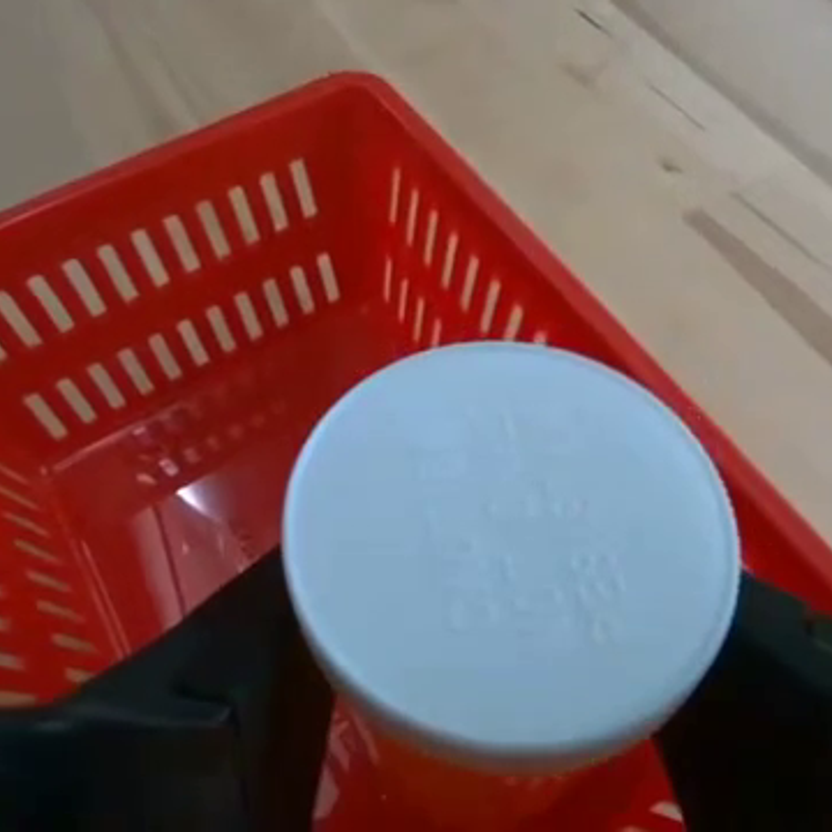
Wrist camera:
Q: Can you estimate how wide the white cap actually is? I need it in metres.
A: 0.044 m
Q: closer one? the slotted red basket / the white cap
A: the white cap
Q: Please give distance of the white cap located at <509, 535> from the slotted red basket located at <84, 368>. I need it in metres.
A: 0.120 m
